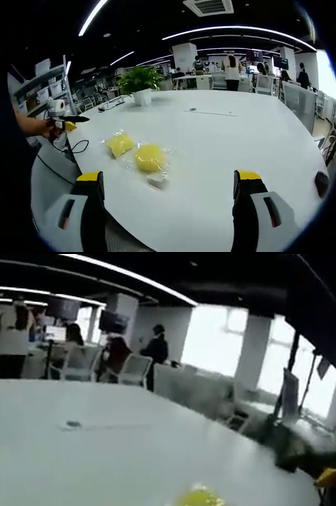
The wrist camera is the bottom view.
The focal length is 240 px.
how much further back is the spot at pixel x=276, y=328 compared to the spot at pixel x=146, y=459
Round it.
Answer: 406 centimetres
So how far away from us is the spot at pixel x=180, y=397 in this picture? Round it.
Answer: 138 centimetres
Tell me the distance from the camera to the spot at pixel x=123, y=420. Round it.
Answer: 72 centimetres
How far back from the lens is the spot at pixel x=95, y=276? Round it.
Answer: 515 centimetres
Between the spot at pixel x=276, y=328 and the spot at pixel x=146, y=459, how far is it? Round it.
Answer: 491 centimetres
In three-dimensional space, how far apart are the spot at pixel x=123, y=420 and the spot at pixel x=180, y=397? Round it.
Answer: 69 centimetres
